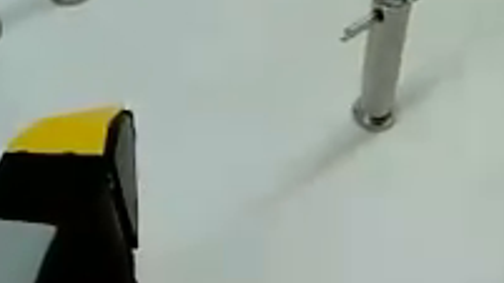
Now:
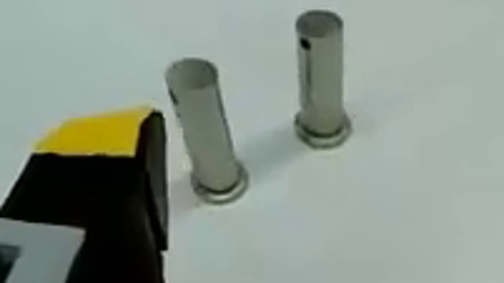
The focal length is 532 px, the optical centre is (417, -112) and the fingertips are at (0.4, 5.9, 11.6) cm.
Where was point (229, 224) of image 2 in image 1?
out of view
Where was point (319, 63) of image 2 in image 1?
out of view
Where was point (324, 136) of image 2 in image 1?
out of view
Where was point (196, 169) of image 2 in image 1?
out of view
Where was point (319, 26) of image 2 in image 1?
out of view
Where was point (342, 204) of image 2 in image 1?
[78, 52]
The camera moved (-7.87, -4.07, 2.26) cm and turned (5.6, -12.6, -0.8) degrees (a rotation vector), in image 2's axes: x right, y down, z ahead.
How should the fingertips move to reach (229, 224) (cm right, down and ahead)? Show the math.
Same point in image 1: out of view, so can't triangulate
Depth by eye ≈ 17.0 cm
Right of the camera ≈ -7.4 cm
Down from the camera ≈ 13.3 cm
Offset = (right, down, depth) - fingertips = (-7.4, 13.3, 17.0) - (0.4, 5.9, 11.6) = (-7.8, 7.4, 5.4) cm
Between the fingers? no
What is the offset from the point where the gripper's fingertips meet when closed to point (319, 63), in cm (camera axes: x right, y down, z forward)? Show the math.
Same point in image 1: out of view, so can't triangulate
Depth by eye ≈ 20.5 cm
Right of the camera ≈ -4.0 cm
Down from the camera ≈ 7.1 cm
Offset = (right, down, depth) - fingertips = (-4.0, 7.1, 20.5) - (0.4, 5.9, 11.6) = (-4.4, 1.2, 8.9) cm
Between the fingers? no
